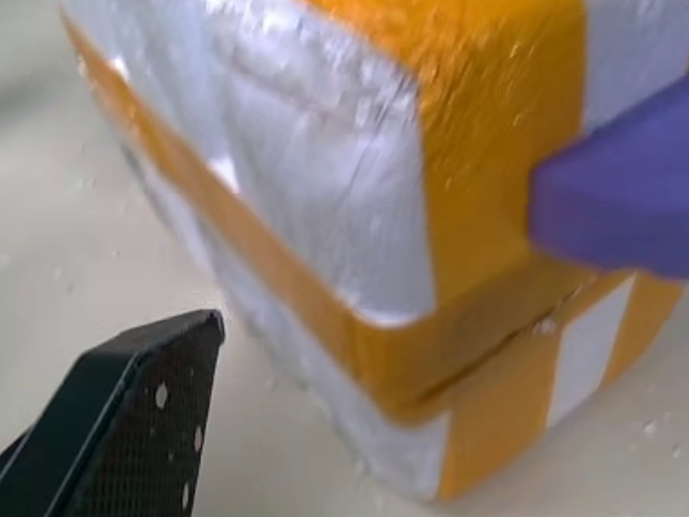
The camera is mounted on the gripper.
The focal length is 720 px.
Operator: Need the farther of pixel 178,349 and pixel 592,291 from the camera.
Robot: Pixel 592,291
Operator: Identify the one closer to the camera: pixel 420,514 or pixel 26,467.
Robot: Pixel 26,467
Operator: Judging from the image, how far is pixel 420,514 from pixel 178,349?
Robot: 221 millimeters
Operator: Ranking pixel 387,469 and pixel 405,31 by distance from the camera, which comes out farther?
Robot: Pixel 387,469
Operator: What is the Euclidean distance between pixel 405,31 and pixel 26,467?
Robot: 91 millimeters
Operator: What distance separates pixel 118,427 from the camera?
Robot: 67 millimeters
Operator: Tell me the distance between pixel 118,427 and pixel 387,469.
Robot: 209 millimeters
